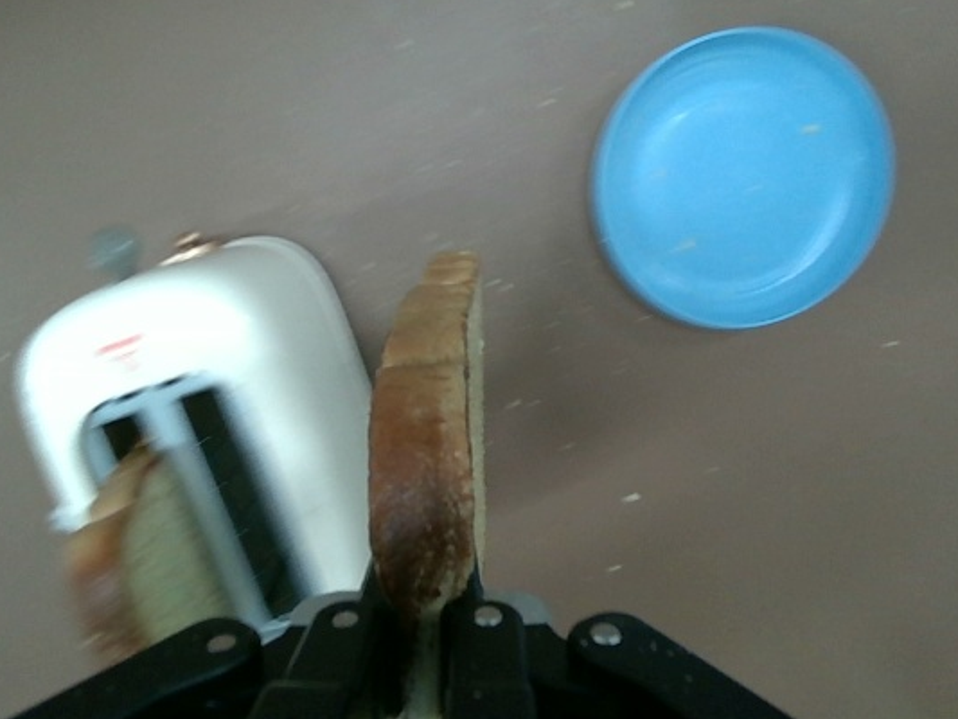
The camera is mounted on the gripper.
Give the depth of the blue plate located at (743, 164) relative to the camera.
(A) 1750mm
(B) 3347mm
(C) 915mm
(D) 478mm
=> D
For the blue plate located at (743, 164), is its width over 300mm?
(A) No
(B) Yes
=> A
